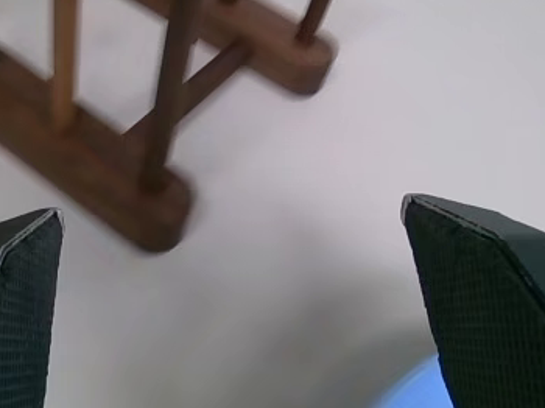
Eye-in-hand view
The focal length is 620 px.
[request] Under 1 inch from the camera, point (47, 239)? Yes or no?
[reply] no
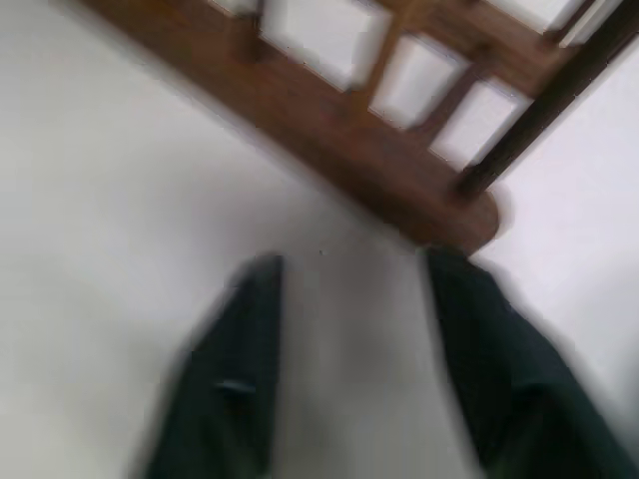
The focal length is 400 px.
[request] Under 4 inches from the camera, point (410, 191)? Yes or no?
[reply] no
